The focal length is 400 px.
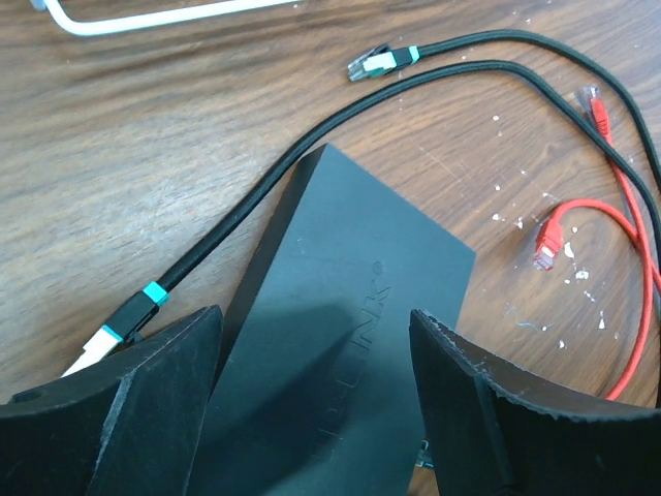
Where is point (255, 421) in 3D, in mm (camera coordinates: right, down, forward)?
(-28, 59, 139)

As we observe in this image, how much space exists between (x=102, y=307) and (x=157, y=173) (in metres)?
0.053

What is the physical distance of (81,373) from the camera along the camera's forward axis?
8.5 cm

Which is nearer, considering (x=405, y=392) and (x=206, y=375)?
(x=206, y=375)

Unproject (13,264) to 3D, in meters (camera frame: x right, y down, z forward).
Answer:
(-0.105, 0.004, 0.129)

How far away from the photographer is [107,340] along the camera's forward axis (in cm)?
13.5

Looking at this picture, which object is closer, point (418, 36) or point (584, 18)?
point (418, 36)

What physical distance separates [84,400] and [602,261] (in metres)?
0.363

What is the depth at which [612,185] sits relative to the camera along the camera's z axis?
344mm

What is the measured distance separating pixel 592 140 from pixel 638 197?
8.5 centimetres

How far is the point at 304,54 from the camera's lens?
193mm

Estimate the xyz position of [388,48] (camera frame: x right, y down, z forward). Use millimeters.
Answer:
(28, -109, 215)

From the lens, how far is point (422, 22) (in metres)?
0.239

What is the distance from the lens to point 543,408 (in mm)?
62

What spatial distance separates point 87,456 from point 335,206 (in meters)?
0.118

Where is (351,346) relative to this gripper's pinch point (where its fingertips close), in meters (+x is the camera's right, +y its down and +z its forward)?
(0.014, 0.014, 0.014)

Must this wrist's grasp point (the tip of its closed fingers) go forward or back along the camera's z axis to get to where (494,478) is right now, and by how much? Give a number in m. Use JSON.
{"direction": "back", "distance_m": 0.076}

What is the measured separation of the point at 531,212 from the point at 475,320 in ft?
0.311

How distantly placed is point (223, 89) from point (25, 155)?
77 mm

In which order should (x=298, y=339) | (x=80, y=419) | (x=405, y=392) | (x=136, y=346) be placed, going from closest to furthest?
(x=80, y=419) < (x=136, y=346) < (x=298, y=339) < (x=405, y=392)

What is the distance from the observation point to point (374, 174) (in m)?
0.209

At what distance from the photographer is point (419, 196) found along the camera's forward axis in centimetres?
22.4

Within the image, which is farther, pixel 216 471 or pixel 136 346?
pixel 216 471

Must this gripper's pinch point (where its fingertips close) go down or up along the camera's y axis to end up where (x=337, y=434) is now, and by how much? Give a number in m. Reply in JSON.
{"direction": "down", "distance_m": 0.047}

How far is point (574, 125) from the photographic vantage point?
0.320 m

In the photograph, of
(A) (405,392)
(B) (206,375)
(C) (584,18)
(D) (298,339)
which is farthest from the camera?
(C) (584,18)

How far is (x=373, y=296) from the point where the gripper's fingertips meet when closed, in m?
0.033
